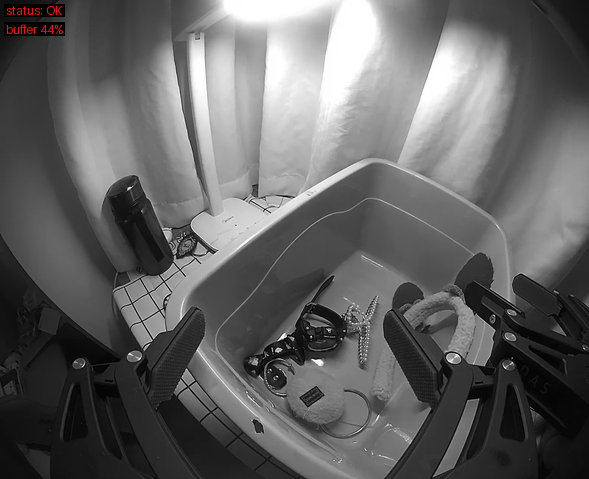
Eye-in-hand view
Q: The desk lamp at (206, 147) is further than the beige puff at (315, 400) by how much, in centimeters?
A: Around 15.0 cm
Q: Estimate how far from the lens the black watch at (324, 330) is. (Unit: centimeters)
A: Around 26.4 cm
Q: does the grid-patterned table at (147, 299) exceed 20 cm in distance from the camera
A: Yes
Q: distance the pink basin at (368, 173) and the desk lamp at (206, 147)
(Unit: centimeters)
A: Around 27.9 cm
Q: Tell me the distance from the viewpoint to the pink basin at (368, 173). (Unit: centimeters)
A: Around 30.7 cm
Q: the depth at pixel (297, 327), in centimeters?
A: Around 28.7 cm
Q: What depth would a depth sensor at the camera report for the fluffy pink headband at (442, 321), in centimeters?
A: Around 28.0 cm
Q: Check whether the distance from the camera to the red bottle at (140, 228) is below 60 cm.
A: Yes
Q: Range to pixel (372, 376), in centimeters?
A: Around 26.4 cm
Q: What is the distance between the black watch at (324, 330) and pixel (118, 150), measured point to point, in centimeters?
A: Around 45.9 cm
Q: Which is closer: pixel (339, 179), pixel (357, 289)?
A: Pixel (339, 179)
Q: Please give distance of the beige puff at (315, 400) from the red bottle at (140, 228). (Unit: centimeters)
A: Around 34.6 cm
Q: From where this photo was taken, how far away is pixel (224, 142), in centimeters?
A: Around 39.7 cm
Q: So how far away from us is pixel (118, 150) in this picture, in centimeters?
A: Around 29.3 cm
